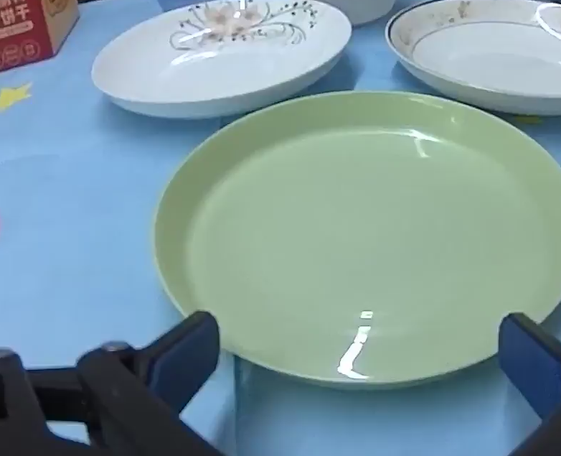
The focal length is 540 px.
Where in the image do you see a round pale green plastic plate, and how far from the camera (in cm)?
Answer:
column 369, row 238, 22.8 cm
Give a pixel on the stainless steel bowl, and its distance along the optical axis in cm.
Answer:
no stainless steel bowl in view
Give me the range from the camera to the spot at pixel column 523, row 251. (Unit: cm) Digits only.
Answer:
20.6
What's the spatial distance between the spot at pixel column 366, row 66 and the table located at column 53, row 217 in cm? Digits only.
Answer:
22.7
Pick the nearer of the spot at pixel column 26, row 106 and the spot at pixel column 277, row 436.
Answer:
spot at pixel column 277, row 436
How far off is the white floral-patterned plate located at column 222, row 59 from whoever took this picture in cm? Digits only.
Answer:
38.9
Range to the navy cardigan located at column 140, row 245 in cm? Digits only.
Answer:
not in frame
